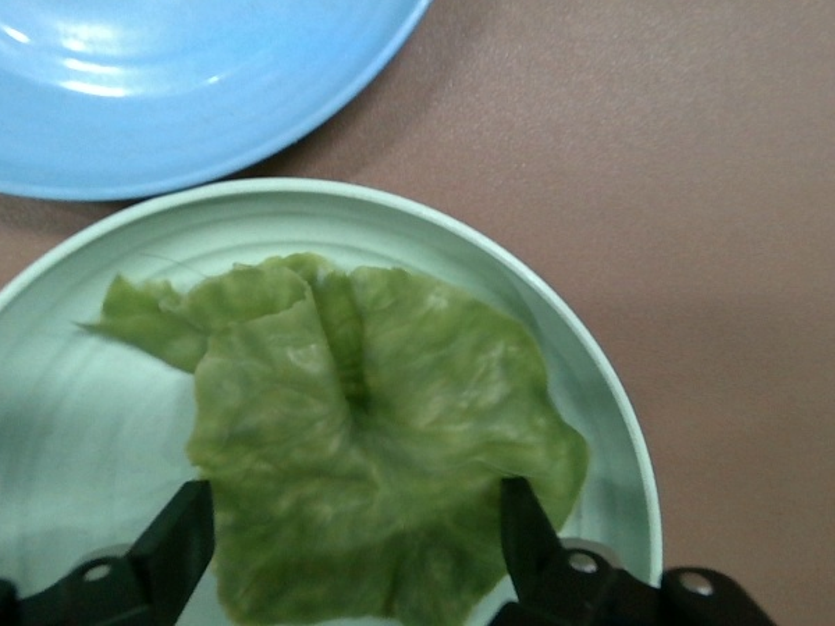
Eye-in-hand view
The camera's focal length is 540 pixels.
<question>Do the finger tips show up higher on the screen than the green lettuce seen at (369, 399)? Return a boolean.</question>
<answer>false</answer>
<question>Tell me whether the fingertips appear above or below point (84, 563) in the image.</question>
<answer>above</answer>
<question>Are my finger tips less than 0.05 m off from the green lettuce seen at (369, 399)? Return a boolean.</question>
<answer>true</answer>
